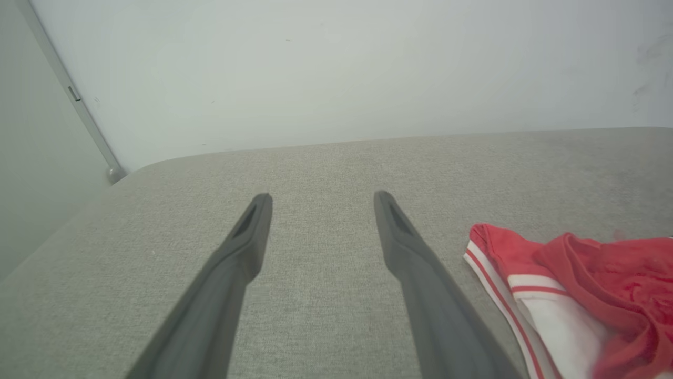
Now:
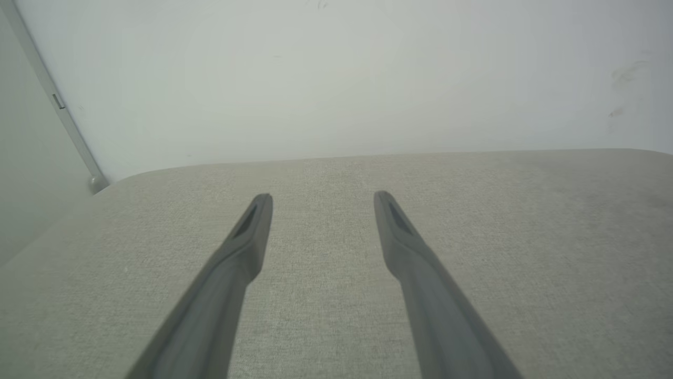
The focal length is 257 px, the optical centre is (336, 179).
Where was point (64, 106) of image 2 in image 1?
[80, 98]
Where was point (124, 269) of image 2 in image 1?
[151, 252]
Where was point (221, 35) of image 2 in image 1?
[232, 19]
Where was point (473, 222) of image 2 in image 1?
[500, 201]
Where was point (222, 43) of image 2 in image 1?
[233, 28]
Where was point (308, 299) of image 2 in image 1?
[336, 278]
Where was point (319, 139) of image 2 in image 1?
[332, 125]
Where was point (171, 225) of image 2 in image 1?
[193, 209]
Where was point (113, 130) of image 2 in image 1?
[128, 121]
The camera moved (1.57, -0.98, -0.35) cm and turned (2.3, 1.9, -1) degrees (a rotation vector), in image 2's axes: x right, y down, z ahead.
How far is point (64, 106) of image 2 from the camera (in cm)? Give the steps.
In image 1: (80, 98)
Lens distortion: too large to triangulate
Estimated depth ~ 63.1 cm
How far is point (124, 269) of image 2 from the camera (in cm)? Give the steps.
In image 1: (151, 252)
Lens distortion: too large to triangulate
Estimated depth ~ 25.6 cm
